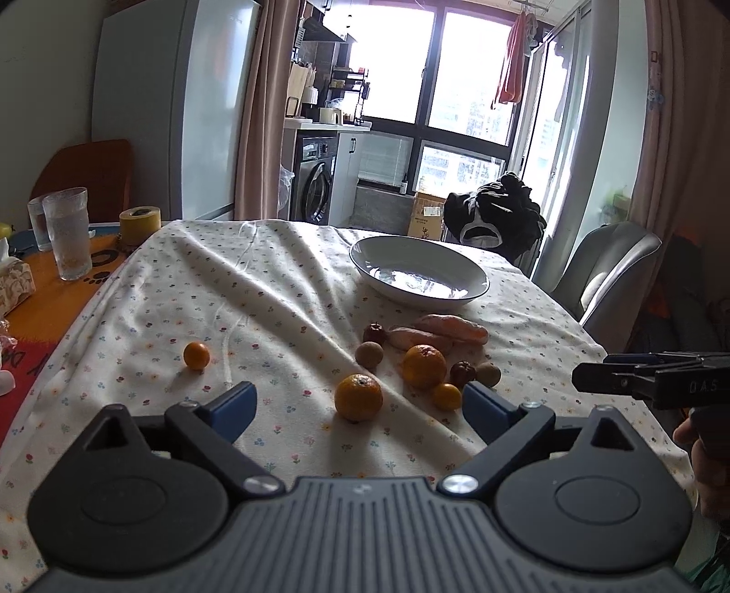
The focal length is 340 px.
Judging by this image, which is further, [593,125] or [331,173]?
[331,173]

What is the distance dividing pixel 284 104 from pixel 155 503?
148.9cm

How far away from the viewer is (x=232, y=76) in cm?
95.0

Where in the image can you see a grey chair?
(612, 269)

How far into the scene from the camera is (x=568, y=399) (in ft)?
1.04

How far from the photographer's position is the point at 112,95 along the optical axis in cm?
79.4

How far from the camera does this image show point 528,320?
1.493 ft

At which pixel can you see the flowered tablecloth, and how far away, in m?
(256, 292), 0.391 m

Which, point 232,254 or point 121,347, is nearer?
point 121,347

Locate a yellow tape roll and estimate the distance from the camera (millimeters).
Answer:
[139, 224], 476 millimeters

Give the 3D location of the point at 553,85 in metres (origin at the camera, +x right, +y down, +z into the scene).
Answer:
(1.299, -1.478, 1.647)

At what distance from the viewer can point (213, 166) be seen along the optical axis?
1054 mm

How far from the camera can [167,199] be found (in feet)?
3.09

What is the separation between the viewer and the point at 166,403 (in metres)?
0.24

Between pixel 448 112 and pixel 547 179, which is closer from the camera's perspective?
pixel 547 179

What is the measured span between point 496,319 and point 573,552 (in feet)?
1.44

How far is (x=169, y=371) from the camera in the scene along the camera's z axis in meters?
0.27

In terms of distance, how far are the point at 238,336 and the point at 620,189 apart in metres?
1.57

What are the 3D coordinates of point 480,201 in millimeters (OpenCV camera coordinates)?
(499, -429, 1310)

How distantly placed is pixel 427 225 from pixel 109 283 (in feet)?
8.08
